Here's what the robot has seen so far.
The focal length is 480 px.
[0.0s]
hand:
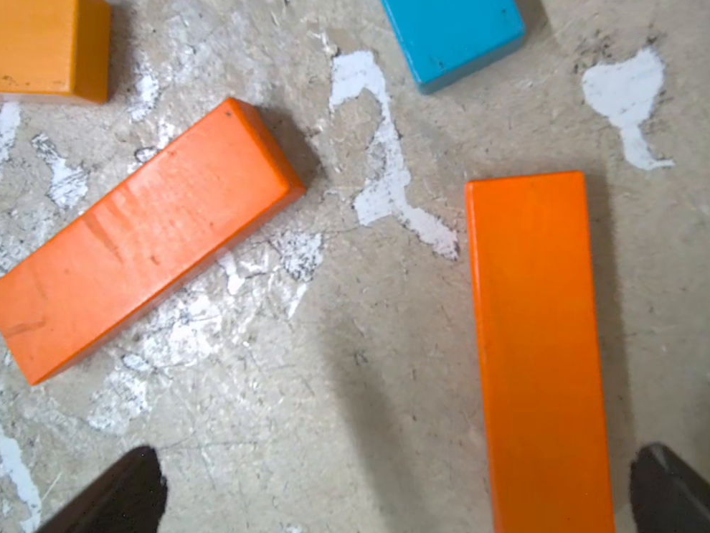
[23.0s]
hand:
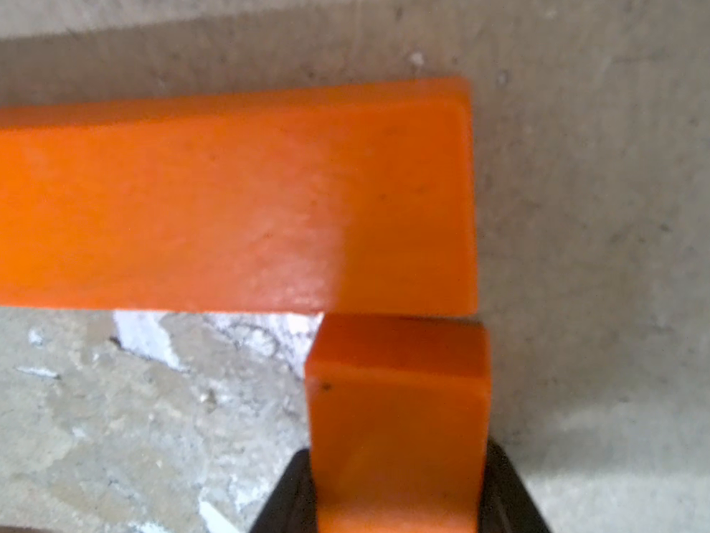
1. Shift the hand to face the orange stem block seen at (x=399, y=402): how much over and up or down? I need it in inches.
To center the orange stem block seen at (x=399, y=402) on the tool axis, the gripper moves 0.0 inches right and 1.1 inches up.
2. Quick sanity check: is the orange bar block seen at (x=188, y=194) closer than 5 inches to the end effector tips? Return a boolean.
True
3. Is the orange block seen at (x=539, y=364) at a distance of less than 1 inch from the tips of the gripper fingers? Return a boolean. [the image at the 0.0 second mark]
False
